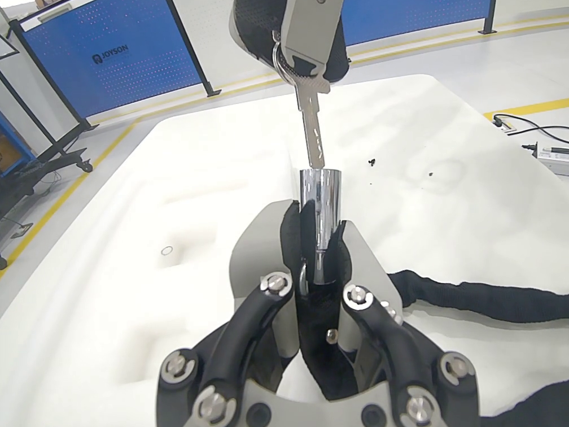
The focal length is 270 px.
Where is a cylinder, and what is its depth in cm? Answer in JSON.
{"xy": [320, 185], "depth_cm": 11.8}
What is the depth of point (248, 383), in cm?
6.6
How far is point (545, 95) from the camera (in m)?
1.56
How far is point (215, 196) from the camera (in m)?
0.29
